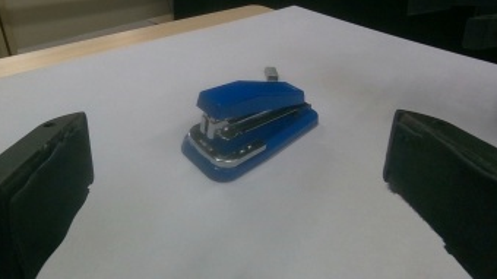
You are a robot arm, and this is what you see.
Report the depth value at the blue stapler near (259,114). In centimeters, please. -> From the lens, the blue stapler near (259,114) is about 27 cm away.
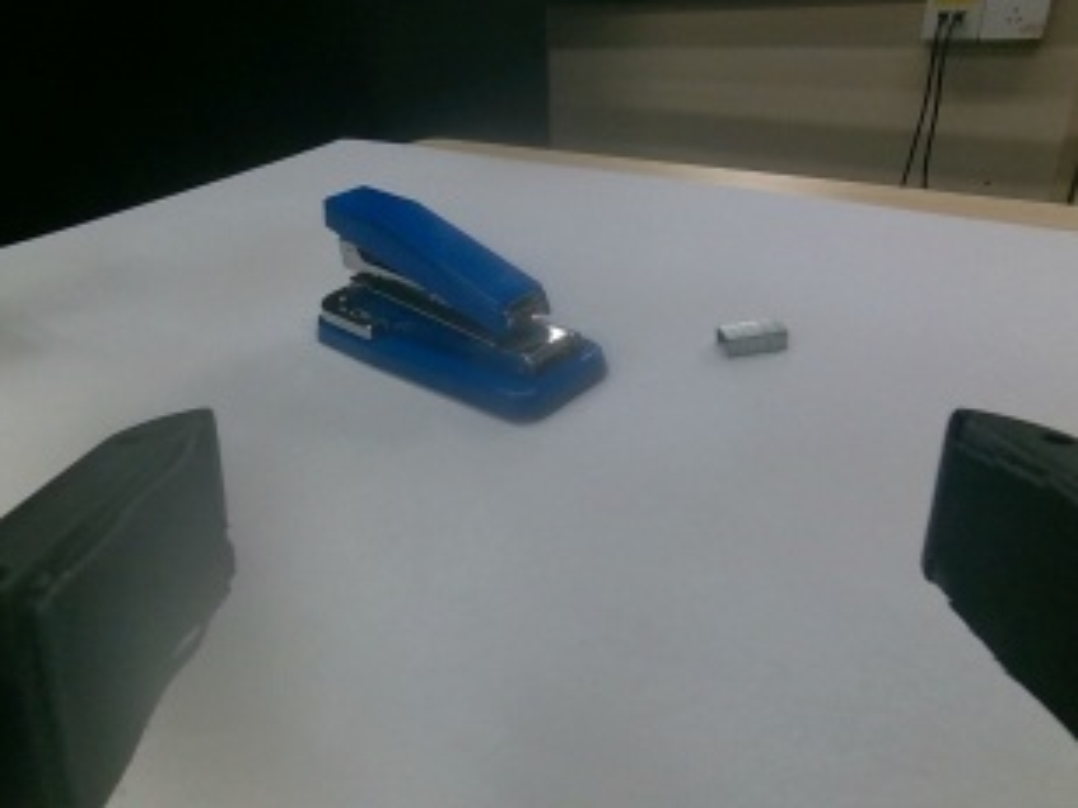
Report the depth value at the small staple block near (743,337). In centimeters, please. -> From the lens, the small staple block near (743,337) is about 29 cm away.
